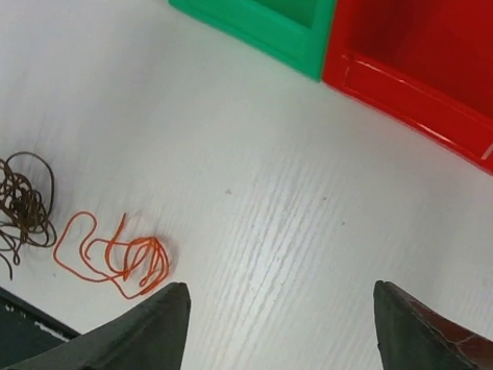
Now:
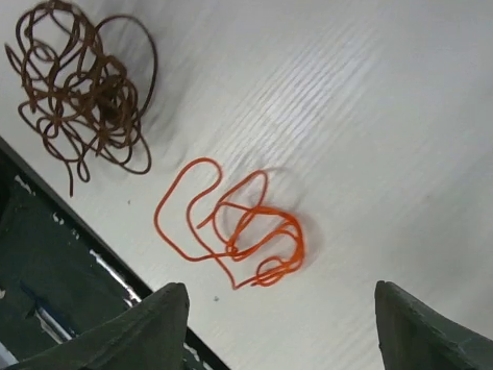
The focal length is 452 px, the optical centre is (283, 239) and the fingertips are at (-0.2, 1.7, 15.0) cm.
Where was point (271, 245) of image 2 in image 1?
[145, 263]
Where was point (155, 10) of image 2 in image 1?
[46, 148]
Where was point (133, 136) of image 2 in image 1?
[44, 224]
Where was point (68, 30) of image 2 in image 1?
out of view
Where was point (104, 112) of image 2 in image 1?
[22, 213]
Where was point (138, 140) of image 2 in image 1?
[47, 226]
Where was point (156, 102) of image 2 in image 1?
[57, 202]
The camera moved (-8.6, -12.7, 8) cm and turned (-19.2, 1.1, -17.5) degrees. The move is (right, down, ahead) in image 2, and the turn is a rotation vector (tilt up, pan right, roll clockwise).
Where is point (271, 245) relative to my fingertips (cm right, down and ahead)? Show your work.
In image 1: (145, 263)
Lens distortion: small
Without the rotation = (145, 263) rotated by (19.2, -1.1, 17.5) degrees = (151, 62)
Disparity in y = 62 - 245 = -183 px
Pixels from centre = 62 - 239 = -177 px
Depth = (focal length * move down - pixels from centre * move ahead) / disparity = (452 * (-12.7) - (-177) * 8) / (-183) = (-5740.4 - (-1416)) / (-183) = -4324.4 / (-183) = 23.6 cm
Right of the camera = (x - centre x) * depth / focal length = (271 - 283) * 23.6 / 452 = -0.6 cm
Down from the camera = (y - centre y) * depth / focal length = (245 - 239) * 23.6 / 452 = 0.3 cm
From the fingertips = (right, down, depth) - fingertips = (-0.6, 0.3, 23.6) - (-0.2, 1.7, 15.0) = (-0.4, -1.4, 8.6) cm
Would the fingertips close on that exact spot? no
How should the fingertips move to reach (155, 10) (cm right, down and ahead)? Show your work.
In image 1: (46, 148)
Lens distortion: small
Without the rotation = (46, 148) rotated by (19.2, -1.1, 17.5) degrees = (64, -115)
Disparity in y = -115 - 10 = -125 px
Pixels from centre = -115 - 239 = -354 px
Depth = (focal length * move down - pixels from centre * move ahead) / disparity = (452 * (-12.7) - (-354) * 8) / (-125) = (-5740.4 - (-2832)) / (-125) = -2908.4 / (-125) = 23.3 cm
Right of the camera = (x - centre x) * depth / focal length = (155 - 283) * 23.3 / 452 = -6.6 cm
Down from the camera = (y - centre y) * depth / focal length = (10 - 239) * 23.3 / 452 = -11.8 cm
From the fingertips = (right, down, depth) - fingertips = (-6.6, -11.8, 23.3) - (-0.2, 1.7, 15.0) = (-6.4, -13.5, 8.3) cm
Would the fingertips close on that exact spot? no
